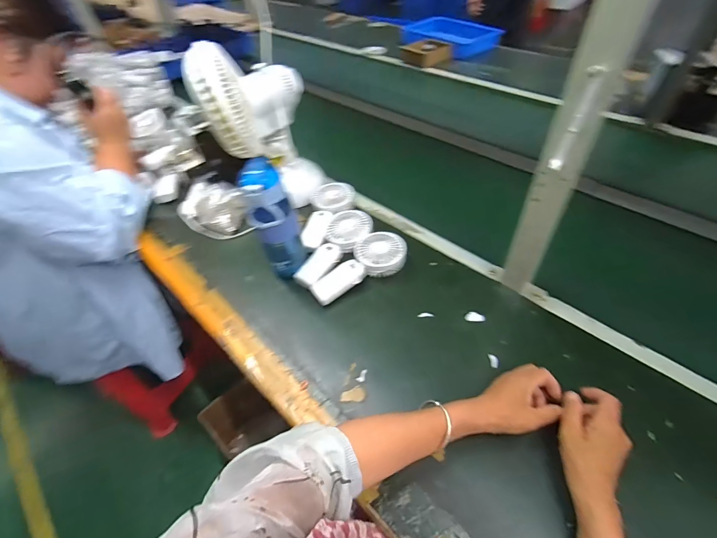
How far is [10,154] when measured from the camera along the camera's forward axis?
64.6 centimetres

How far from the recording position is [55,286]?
742 mm

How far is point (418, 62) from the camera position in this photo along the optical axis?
4.752ft

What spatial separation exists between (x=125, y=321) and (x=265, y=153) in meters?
0.521

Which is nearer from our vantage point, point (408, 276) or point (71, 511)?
point (408, 276)

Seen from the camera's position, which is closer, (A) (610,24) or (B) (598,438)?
(A) (610,24)

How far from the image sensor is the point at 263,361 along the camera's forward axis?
555mm

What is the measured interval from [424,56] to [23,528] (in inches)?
83.88

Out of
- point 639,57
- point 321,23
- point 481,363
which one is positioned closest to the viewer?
point 481,363

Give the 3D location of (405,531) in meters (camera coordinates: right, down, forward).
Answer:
(0.055, 0.302, 0.406)

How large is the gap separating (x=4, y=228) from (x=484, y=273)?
0.850 meters

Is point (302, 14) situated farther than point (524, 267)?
Yes

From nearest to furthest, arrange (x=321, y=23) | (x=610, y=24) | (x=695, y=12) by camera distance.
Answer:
(x=610, y=24) → (x=695, y=12) → (x=321, y=23)

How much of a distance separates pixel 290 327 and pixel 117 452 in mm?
1018

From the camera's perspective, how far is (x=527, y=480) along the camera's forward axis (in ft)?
1.412

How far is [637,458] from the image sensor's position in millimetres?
435

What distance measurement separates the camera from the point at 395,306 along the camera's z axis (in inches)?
23.76

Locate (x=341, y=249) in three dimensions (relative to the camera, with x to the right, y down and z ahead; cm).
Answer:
(-3.1, -3.7, 66.2)

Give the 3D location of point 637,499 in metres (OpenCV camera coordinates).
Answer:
(0.325, 0.268, 0.410)

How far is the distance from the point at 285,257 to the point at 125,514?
108.7 centimetres

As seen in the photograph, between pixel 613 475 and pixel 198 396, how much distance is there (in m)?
1.247

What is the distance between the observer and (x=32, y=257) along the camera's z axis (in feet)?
2.286

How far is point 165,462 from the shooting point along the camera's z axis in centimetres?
118.3
